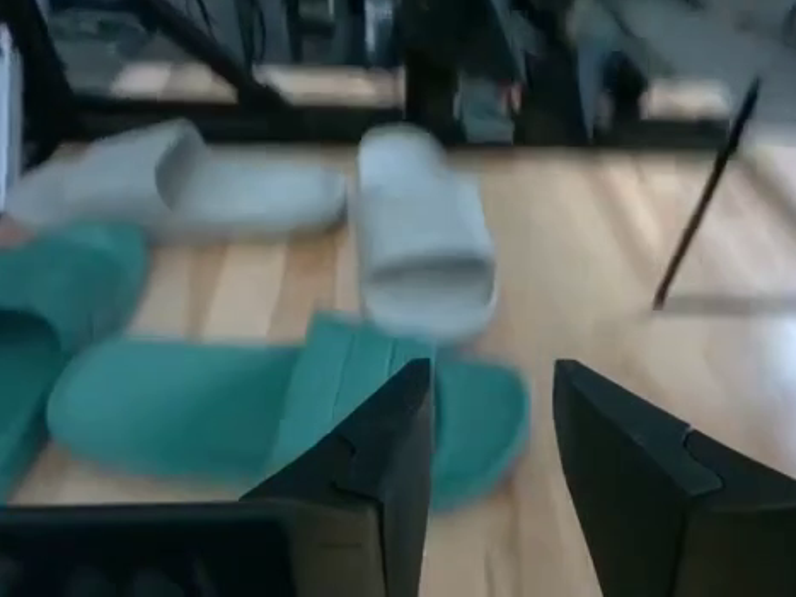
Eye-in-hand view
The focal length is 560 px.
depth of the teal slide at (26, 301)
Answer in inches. Depth: 11.9 in.
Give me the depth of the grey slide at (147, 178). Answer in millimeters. About 407 mm.
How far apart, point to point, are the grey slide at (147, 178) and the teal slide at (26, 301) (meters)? About 0.137 m apart.
